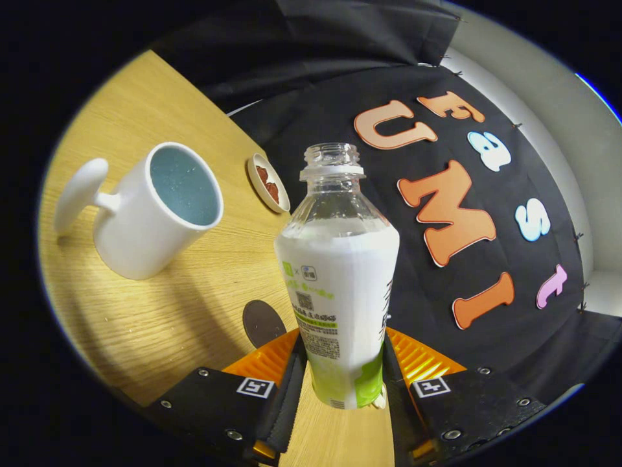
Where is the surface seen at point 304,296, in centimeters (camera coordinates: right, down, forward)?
(-0.3, 3.1, 8.9)

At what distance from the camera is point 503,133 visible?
62.3cm

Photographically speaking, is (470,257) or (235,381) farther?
(470,257)

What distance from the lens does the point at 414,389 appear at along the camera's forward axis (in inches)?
2.10

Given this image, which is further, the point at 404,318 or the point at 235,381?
the point at 404,318

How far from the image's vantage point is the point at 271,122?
83.9 cm

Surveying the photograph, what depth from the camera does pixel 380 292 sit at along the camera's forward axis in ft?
0.284

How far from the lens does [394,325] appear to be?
0.572m

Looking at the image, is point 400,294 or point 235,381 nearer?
point 235,381

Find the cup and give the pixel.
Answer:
(151, 211)

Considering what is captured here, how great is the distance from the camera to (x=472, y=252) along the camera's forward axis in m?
0.546

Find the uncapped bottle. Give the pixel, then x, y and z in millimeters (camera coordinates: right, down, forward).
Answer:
[338,279], at (10, 20, 80)

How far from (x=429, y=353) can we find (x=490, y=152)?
99.3cm

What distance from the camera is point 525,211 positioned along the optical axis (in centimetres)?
52.4

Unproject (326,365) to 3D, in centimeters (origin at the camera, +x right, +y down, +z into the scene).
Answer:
(0.6, 8.6, 9.9)

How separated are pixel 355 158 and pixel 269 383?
0.403 ft

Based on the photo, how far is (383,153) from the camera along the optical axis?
26.88 inches

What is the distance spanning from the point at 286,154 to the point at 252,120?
0.349 meters

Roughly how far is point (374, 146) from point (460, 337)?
2.796 ft
